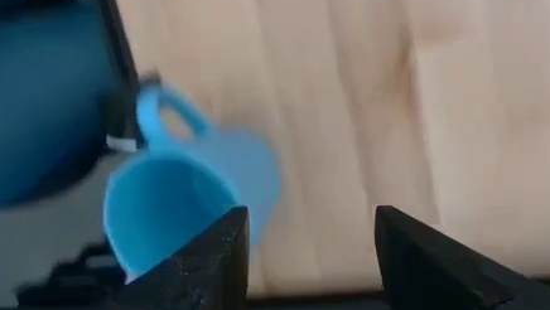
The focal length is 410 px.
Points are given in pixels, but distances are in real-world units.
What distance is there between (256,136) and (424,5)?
13.9cm

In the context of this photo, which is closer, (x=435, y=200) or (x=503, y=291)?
(x=503, y=291)

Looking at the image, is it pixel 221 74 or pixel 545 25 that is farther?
pixel 221 74

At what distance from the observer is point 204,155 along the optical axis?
208mm

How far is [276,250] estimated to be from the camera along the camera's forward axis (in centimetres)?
31.2

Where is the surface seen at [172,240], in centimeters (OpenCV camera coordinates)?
(-6.1, 5.1, 24.6)

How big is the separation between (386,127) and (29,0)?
454 millimetres

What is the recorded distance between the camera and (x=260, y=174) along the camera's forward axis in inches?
10.66

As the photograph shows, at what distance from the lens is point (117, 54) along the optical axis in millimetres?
310

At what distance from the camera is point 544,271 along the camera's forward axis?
0.265 m

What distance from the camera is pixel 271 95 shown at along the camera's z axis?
286mm

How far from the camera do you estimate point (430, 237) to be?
0.279 feet

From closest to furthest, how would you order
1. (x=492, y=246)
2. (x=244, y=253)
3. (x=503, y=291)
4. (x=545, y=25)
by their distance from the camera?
(x=503, y=291) → (x=244, y=253) → (x=545, y=25) → (x=492, y=246)

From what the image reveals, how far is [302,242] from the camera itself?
0.305 m

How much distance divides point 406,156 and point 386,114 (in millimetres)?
32

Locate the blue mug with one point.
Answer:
(181, 194)

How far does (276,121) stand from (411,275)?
0.212m

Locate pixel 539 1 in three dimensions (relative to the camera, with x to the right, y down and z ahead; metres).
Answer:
(0.152, -0.088, 0.231)
